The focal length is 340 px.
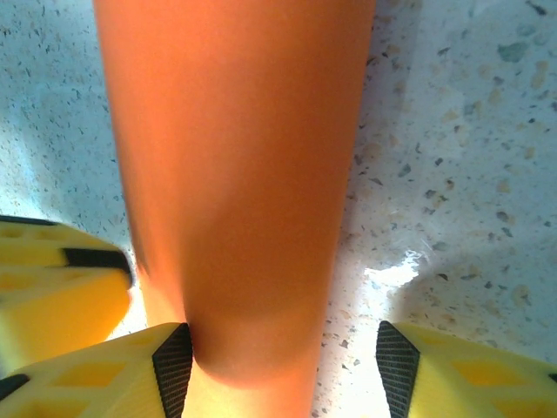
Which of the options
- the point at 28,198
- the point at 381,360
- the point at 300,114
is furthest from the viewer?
the point at 28,198

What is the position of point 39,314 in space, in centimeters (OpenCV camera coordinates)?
(-6.1, 2.6, 8.5)

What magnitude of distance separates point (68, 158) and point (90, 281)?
3.35 inches

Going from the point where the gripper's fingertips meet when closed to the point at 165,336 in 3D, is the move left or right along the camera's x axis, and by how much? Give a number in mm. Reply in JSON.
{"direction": "left", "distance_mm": 28}

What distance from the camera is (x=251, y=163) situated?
0.066m

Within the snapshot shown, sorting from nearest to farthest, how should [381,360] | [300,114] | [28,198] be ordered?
1. [300,114]
2. [381,360]
3. [28,198]

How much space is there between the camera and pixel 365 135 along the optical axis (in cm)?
8.3

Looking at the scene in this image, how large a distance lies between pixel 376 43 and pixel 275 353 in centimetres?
8.0

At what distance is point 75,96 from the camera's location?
0.453ft

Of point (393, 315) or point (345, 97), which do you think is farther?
point (393, 315)

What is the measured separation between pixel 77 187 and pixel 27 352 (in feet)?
0.317

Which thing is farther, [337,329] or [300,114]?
[337,329]

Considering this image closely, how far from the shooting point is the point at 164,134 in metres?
0.073

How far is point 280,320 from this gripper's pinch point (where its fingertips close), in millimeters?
10

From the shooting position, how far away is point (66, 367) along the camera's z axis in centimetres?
6.6

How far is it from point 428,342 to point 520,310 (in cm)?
2.4

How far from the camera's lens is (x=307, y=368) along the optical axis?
0.345 feet

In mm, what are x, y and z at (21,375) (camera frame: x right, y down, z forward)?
(-48, 30, 62)

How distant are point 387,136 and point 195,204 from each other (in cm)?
4.7

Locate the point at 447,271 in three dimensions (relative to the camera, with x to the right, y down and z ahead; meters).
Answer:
(0.042, 0.015, 0.084)

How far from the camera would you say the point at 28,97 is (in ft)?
0.517

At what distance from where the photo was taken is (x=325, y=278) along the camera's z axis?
9.2 centimetres

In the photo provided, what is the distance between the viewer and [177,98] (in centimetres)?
6.7

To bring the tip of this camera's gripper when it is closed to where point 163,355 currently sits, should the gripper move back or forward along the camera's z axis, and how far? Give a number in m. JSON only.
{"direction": "back", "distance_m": 0.019}

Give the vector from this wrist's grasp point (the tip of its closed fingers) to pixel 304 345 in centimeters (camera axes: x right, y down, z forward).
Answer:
(0.6, 0.4, 0.5)

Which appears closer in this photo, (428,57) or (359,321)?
(428,57)
